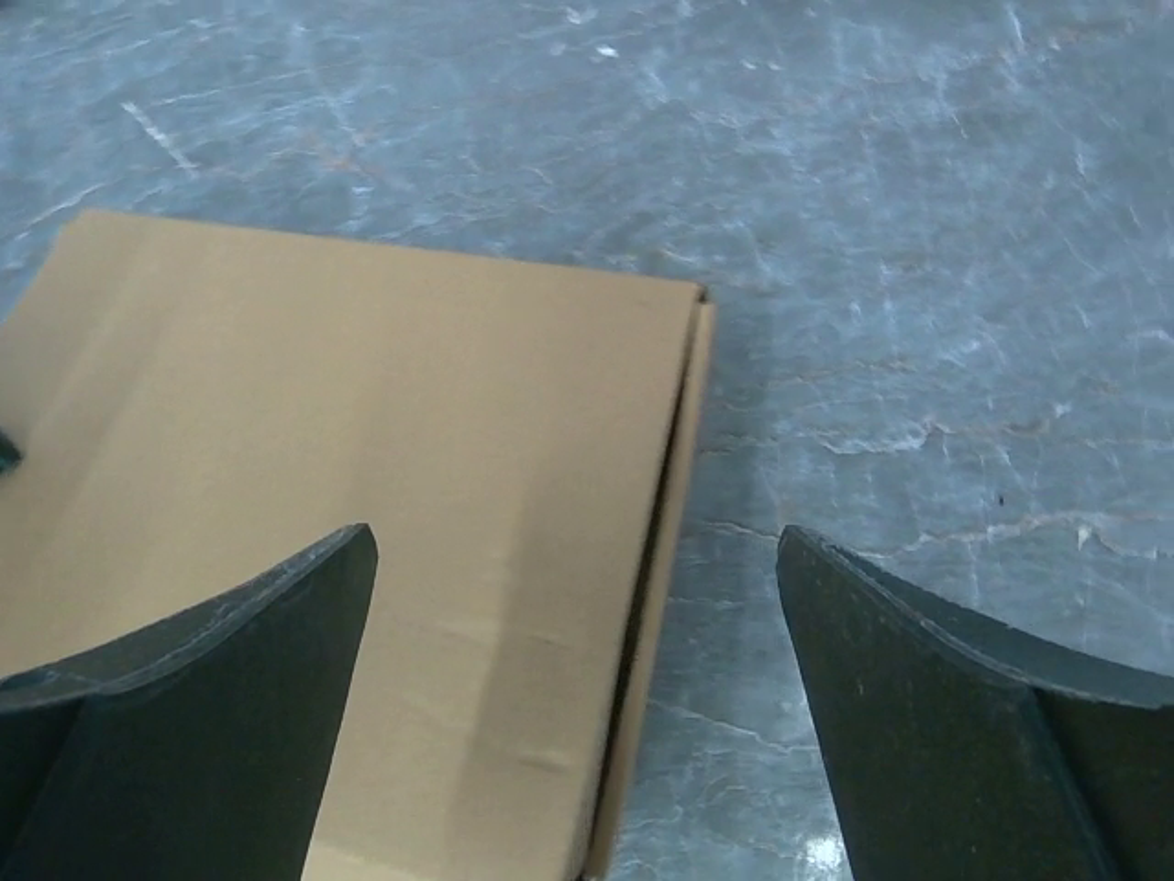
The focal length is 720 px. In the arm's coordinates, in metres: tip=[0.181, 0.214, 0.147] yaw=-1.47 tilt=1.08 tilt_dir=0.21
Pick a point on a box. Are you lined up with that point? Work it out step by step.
Box: pixel (222, 393)
Where the gripper would land, going straight down: (617, 555)
Error right in the image: about -0.132 m
Error up in the image: about 0.056 m
Image right, in the arm's axes = (cos(yaw), sin(yaw)) = (cos(-1.47), sin(-1.47)) = (0.101, -0.995)
Image up, in the arm's axes = (-sin(yaw), cos(yaw)) = (0.995, 0.101)
Move = error right * image right + error up * image up = -0.132 * (0.101, -0.995) + 0.056 * (0.995, 0.101) = (0.042, 0.137) m
Goal = tip + move = (0.181, 0.214) + (0.042, 0.137) = (0.223, 0.351) m
Distance to move = sqrt(0.042^2 + 0.137^2) = 0.143 m
Lined up (within 0.02 m)? 0.143 >= 0.02, so no
